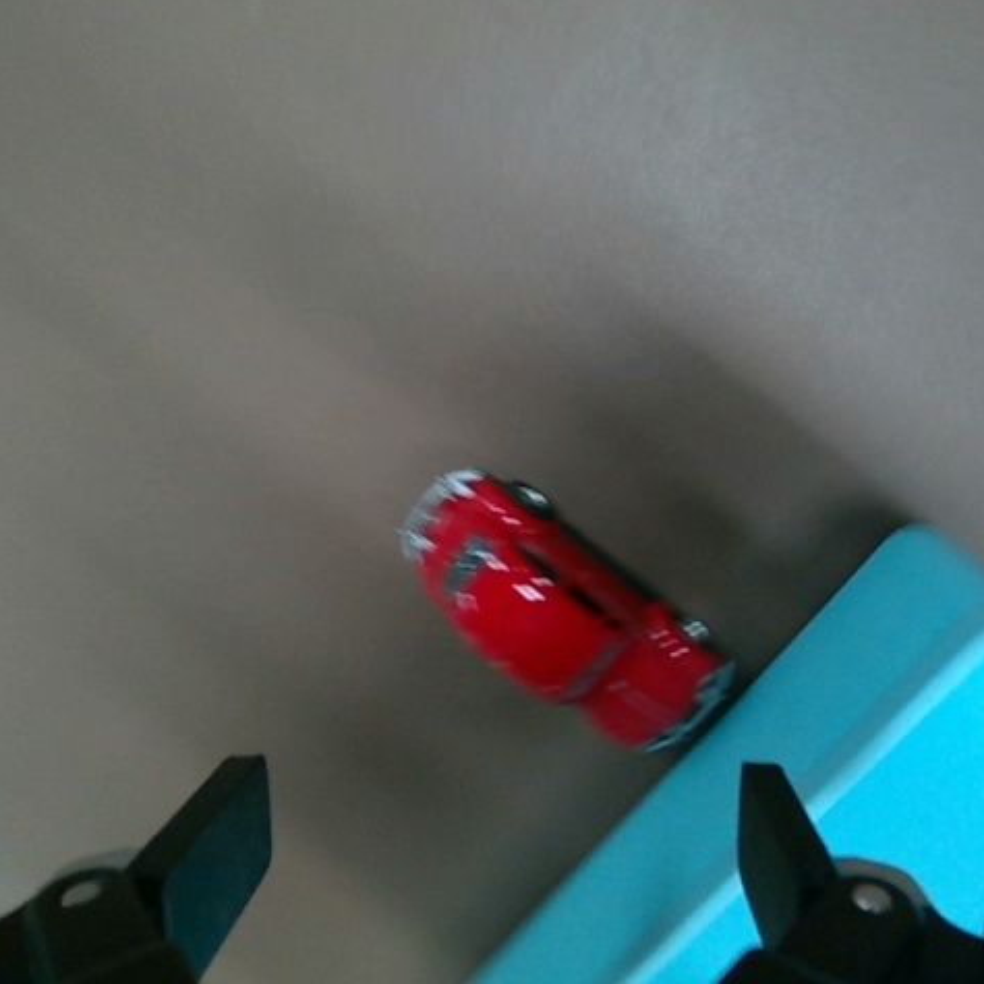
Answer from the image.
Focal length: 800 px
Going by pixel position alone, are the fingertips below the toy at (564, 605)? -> yes
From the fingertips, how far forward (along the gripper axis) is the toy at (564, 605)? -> 7.9 cm
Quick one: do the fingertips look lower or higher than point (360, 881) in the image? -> higher
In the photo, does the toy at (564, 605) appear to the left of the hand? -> no
